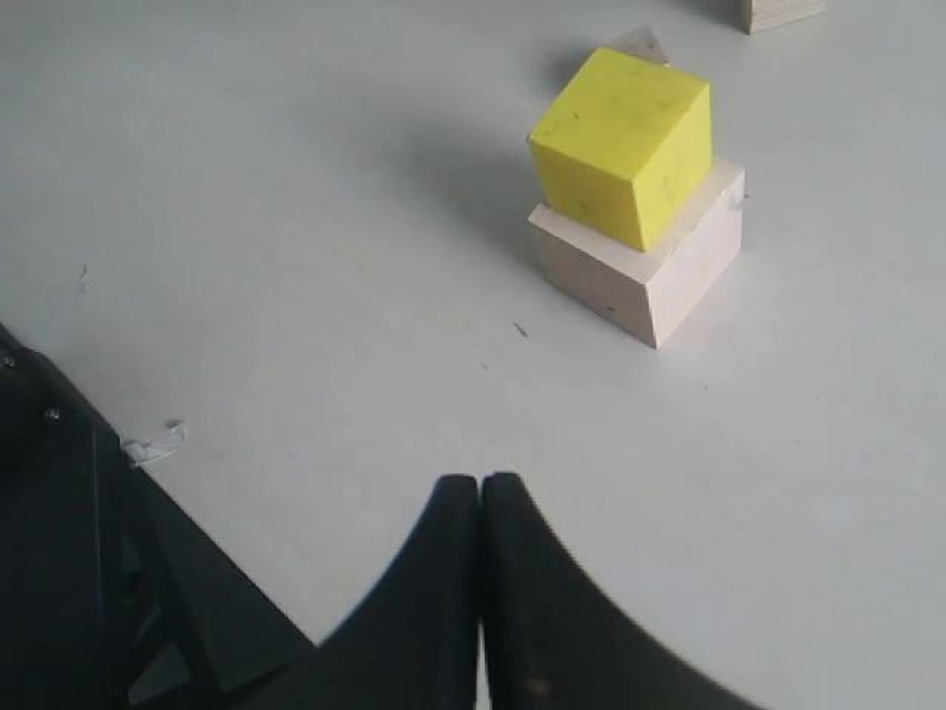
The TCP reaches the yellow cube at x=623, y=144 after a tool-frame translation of 68 mm to the right, 37 mm up and 228 mm forward.
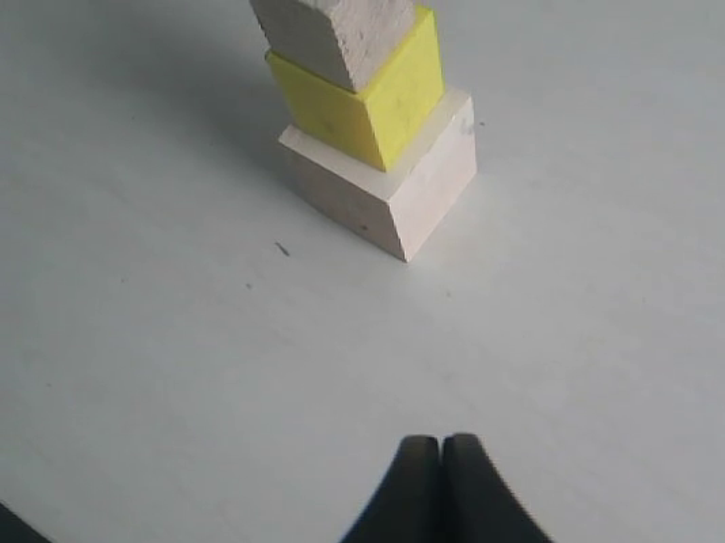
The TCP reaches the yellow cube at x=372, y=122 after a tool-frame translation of 28 mm to the left, 41 mm up and 230 mm forward.
